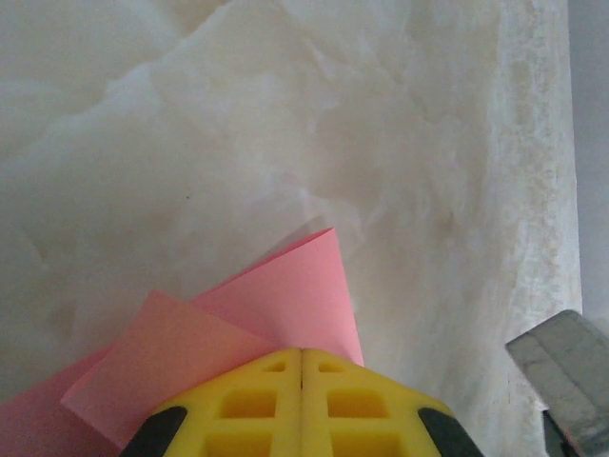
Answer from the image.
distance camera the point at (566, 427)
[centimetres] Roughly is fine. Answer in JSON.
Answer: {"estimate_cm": 9}
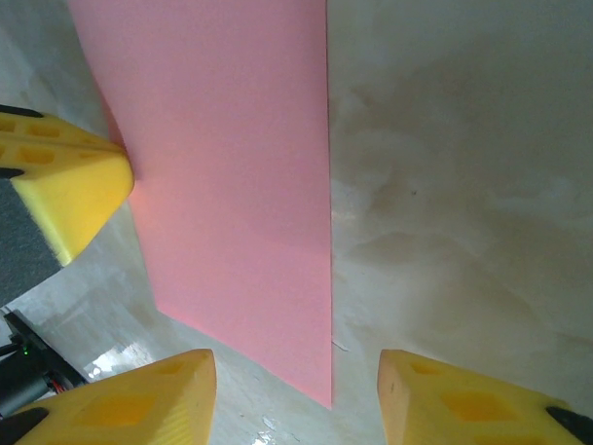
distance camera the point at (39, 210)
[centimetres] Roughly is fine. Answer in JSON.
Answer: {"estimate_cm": 11}
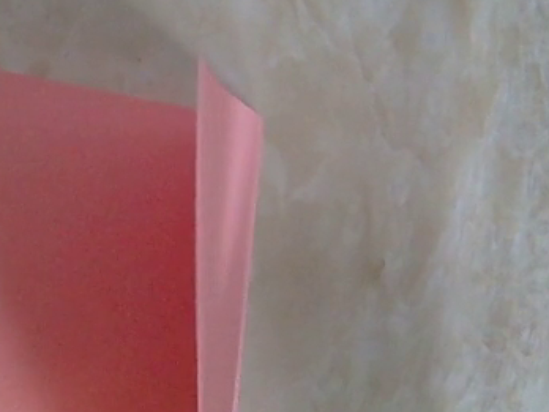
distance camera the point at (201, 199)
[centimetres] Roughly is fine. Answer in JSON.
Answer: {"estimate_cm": 15}
